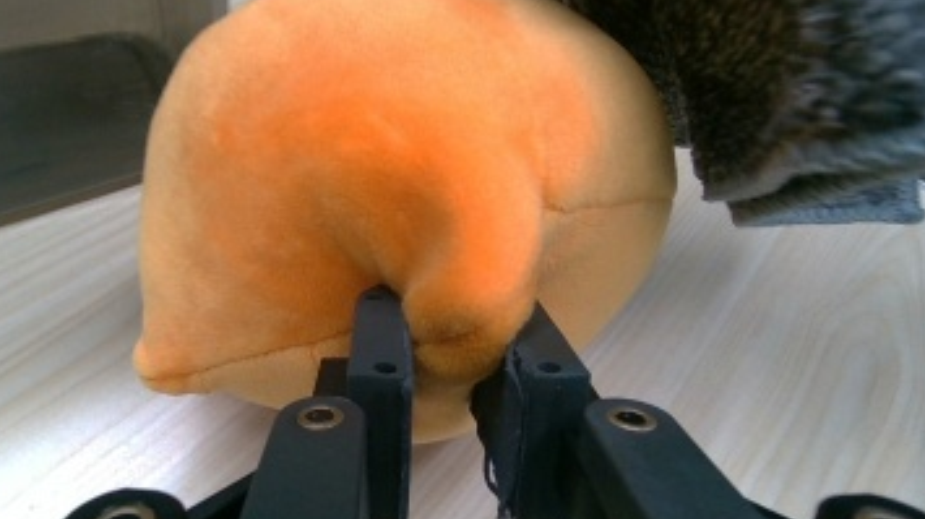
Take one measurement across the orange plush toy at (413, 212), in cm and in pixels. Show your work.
Real span ≈ 11.1 cm
Opposite edges: (145, 201), (666, 223)
Span in the image = √((666 - 145)² + (223 - 201)²) = 521 px
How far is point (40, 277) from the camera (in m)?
0.197
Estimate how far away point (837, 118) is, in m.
0.112
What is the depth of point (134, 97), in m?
0.267
